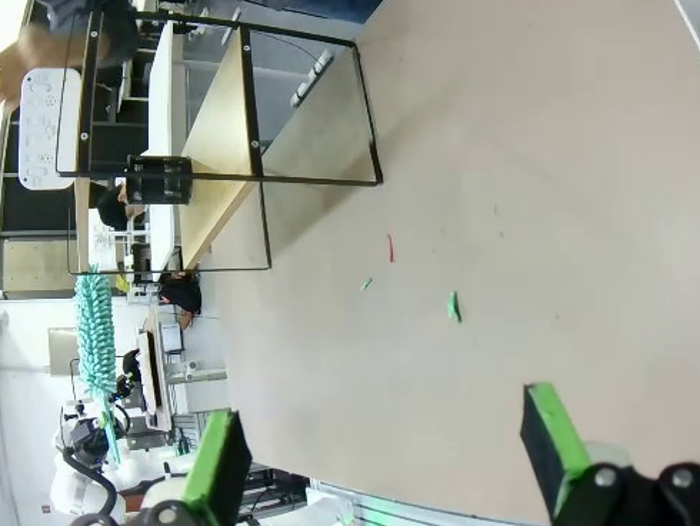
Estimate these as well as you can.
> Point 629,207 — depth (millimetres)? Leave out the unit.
327
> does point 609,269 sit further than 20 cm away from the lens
yes
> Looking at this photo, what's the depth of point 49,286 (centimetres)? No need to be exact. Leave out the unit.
404
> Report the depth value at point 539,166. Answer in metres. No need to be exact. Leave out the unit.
0.40
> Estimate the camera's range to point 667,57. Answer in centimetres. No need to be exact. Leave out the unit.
29
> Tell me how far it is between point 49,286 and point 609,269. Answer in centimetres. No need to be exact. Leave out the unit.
465
